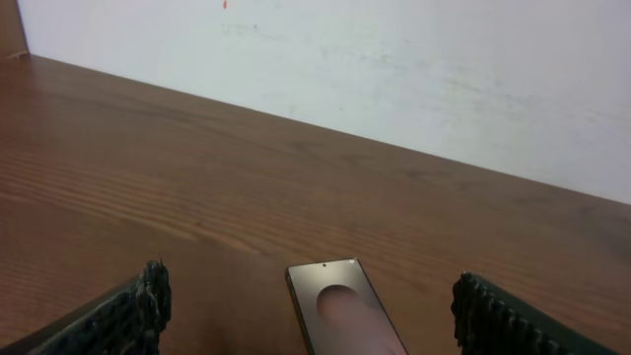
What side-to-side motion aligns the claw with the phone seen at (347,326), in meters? right 0.025m
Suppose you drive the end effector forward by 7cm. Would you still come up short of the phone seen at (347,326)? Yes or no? yes
